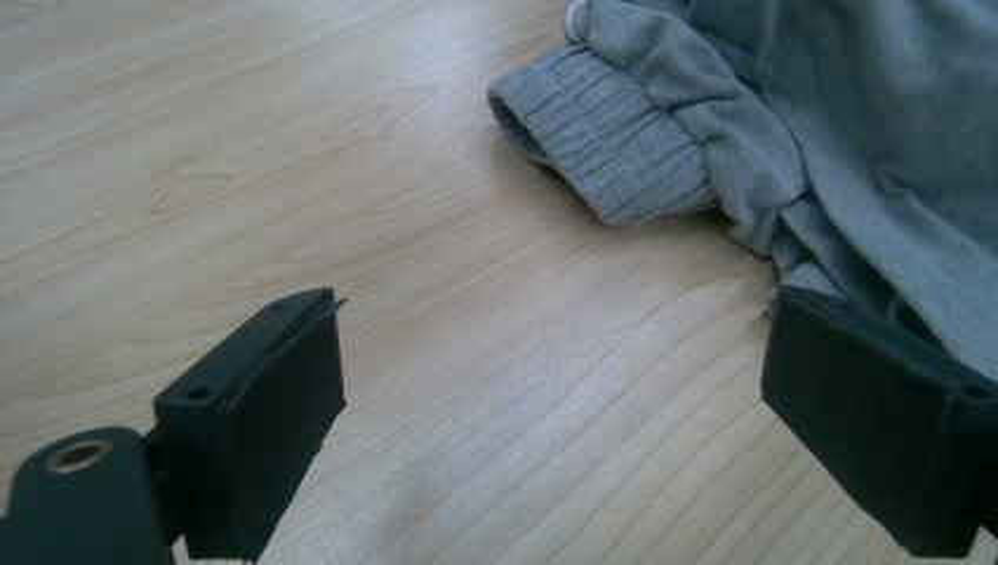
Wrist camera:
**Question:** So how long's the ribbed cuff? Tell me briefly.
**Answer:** Lengthwise, the ribbed cuff comes in at around 78 mm.

